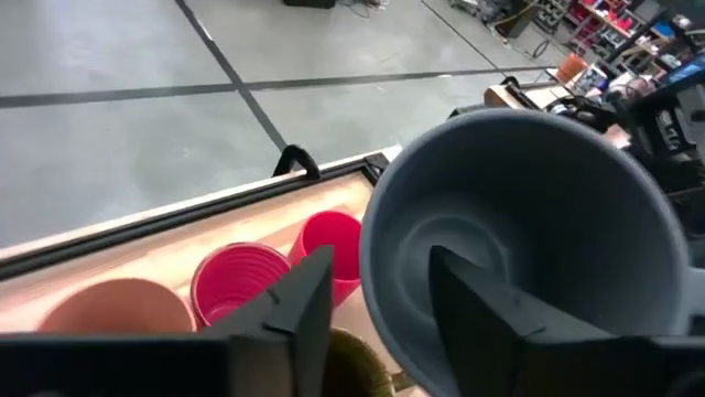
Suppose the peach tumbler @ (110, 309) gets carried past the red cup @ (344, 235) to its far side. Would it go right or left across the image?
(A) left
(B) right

(B)

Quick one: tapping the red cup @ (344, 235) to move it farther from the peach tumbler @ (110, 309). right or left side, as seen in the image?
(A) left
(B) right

(A)

